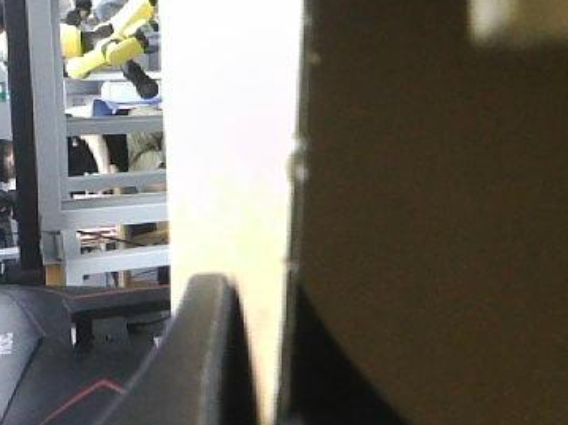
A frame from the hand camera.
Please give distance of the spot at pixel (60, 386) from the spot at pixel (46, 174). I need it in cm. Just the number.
58.1
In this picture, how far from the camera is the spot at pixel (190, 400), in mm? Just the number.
84
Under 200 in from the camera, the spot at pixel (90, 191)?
Yep.
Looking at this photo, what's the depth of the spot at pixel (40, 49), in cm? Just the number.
166.3
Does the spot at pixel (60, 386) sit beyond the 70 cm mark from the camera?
Yep.
